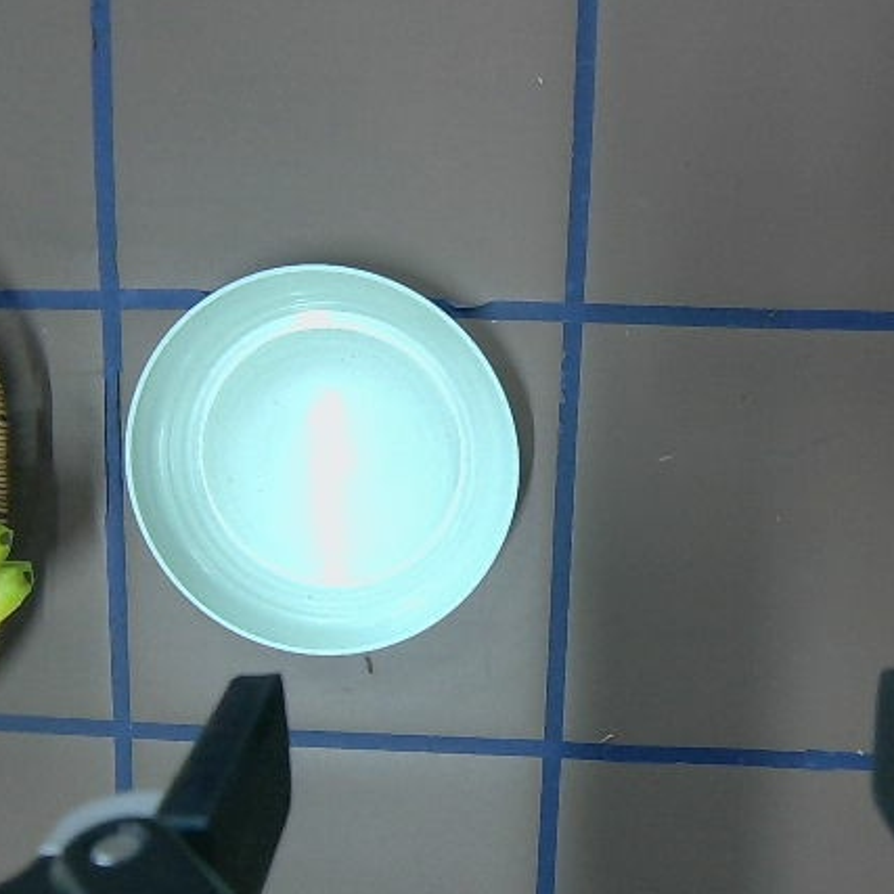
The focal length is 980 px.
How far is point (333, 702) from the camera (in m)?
0.54
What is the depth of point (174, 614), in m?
0.53
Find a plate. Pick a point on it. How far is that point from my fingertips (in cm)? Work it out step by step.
Where the fingertips would meet: at (579, 693), depth ≈ 15.9 cm
Plate: at (321, 457), depth ≈ 51.0 cm
Forward = object depth − fingertip depth = 51.0 − 15.9 = 35.1 cm
Right of the fingertips ≈ -10.9 cm
Down from the fingertips ≈ -3.8 cm
Distance = √(forward² + right² + down²) = √(35.1² + (-10.9)² + (-3.8)²) = 36.9 cm
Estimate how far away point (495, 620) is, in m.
0.53
